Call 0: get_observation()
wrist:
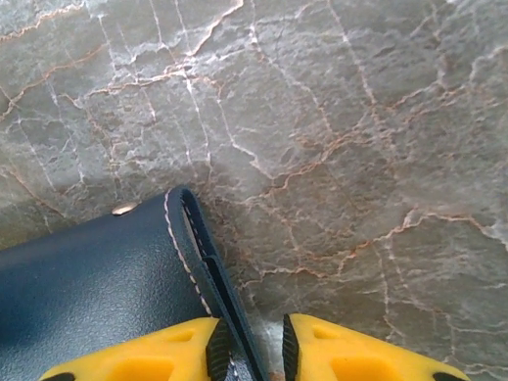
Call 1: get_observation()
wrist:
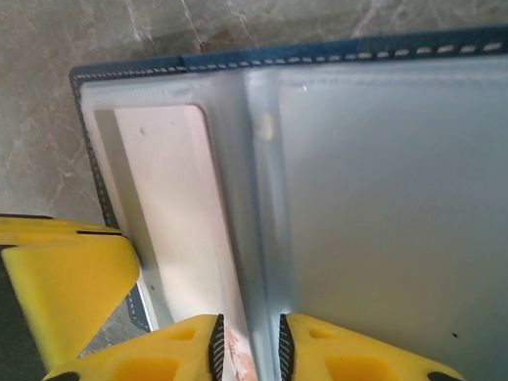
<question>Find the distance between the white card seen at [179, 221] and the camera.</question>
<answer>10.3cm</answer>
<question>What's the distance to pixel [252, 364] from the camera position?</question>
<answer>10.4cm</answer>
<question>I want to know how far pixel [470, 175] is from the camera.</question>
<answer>6.2cm</answer>
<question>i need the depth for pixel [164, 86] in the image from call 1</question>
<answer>9.0cm</answer>
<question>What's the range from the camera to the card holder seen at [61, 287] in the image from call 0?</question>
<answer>9.5cm</answer>
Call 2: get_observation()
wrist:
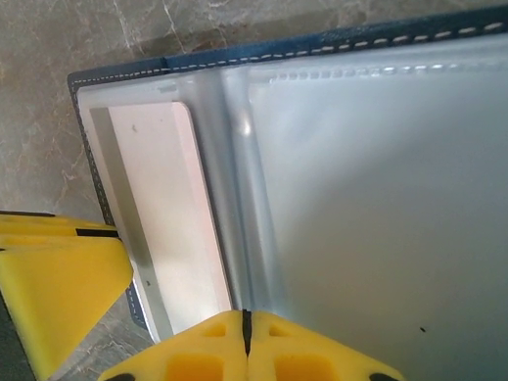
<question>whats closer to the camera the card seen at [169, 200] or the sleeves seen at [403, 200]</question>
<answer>the sleeves</answer>
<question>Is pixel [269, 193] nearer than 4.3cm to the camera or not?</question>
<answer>no</answer>
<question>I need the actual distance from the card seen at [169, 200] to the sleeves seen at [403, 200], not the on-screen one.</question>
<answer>6.4cm</answer>
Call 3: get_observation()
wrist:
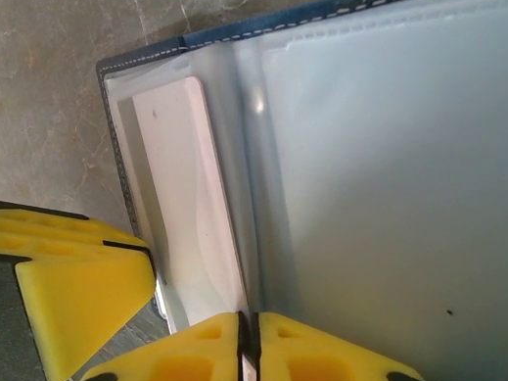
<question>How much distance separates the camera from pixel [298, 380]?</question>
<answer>7.0cm</answer>
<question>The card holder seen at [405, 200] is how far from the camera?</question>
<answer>6.8cm</answer>
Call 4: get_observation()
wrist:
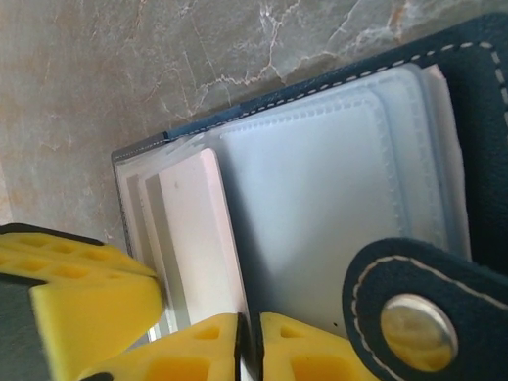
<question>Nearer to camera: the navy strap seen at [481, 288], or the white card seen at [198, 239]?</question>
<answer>the navy strap</answer>
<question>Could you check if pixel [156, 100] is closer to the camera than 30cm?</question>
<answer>yes</answer>
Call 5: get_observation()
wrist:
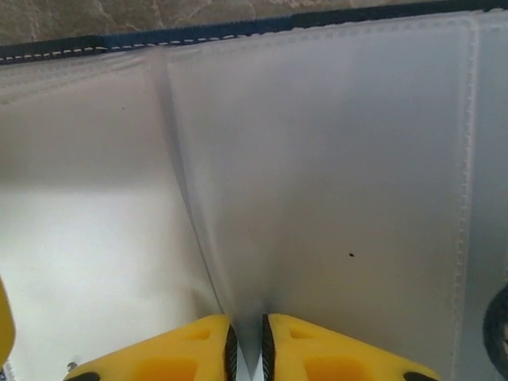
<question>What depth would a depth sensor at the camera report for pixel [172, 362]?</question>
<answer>7.1cm</answer>
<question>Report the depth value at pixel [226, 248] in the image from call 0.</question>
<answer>9.8cm</answer>
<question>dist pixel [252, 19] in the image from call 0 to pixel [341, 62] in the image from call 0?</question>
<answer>2.1cm</answer>
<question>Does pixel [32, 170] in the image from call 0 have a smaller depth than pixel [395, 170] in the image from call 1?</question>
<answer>no</answer>
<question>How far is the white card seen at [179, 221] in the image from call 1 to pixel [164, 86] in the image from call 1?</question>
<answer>3.5cm</answer>
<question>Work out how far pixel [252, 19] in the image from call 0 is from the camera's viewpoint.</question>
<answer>7.9cm</answer>
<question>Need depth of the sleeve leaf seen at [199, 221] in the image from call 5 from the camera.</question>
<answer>8.6cm</answer>
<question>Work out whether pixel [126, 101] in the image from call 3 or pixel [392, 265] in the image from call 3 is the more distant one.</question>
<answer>pixel [126, 101] in the image from call 3</answer>
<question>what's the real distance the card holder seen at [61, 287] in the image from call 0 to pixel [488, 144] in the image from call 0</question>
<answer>10.0cm</answer>
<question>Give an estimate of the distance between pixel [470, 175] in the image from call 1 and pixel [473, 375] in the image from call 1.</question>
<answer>4.1cm</answer>
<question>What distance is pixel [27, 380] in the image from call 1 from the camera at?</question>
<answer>9.3cm</answer>
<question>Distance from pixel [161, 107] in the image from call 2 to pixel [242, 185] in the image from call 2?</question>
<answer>2.8cm</answer>
